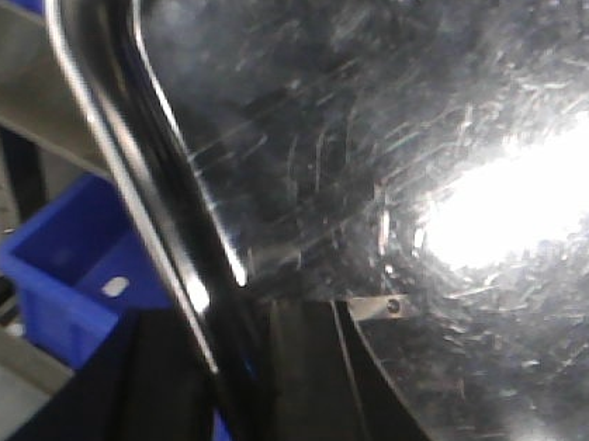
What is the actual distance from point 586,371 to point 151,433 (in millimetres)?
114

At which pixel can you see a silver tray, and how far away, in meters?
[423,122], 0.151 meters

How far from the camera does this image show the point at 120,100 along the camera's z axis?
12.8 cm

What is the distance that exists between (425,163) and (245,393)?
0.068 m

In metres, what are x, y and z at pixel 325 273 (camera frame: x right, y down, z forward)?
(0.006, 0.011, 0.151)

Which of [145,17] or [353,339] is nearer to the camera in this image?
[353,339]

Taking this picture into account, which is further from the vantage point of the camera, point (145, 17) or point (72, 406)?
point (145, 17)

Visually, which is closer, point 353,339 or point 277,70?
point 353,339

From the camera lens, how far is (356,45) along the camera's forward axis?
5.77 inches

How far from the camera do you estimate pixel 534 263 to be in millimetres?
159

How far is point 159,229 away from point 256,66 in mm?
43

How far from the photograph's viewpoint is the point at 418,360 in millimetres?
160

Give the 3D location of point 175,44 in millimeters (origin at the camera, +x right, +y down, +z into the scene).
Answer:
(-25, -36, 140)

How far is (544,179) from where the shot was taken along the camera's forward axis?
0.513 ft

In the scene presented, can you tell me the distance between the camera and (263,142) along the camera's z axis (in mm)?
146

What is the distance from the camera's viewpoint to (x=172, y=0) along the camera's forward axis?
0.139 m

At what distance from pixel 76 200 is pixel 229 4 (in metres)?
0.746

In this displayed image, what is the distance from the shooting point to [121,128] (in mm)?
124
